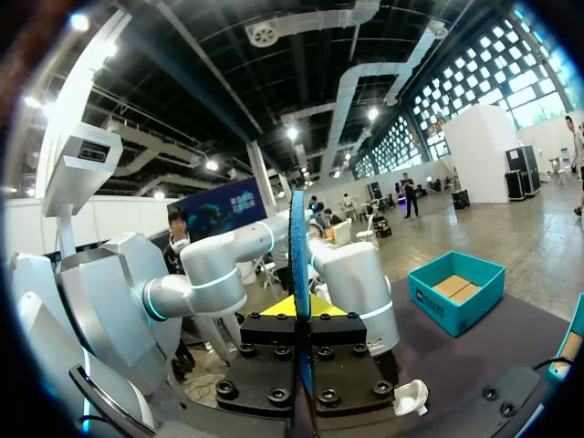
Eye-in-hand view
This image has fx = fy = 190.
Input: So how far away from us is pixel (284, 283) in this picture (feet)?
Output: about 11.5ft
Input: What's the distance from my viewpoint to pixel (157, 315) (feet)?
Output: about 1.2ft
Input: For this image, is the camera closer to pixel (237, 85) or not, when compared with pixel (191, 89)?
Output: no
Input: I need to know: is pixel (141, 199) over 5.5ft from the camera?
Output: yes
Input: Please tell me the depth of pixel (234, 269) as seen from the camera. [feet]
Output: about 1.4ft
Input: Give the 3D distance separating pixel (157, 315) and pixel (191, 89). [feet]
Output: about 14.3ft
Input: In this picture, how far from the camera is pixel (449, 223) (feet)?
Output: about 12.1ft
